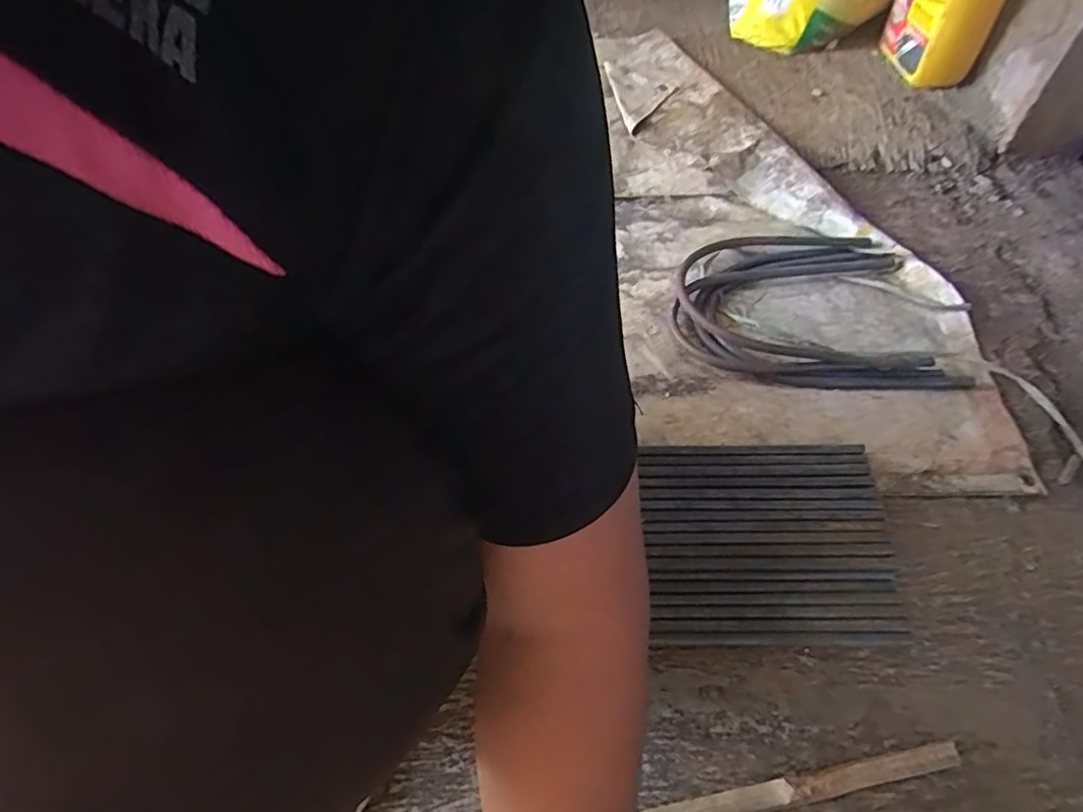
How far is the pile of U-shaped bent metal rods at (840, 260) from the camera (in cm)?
75.6
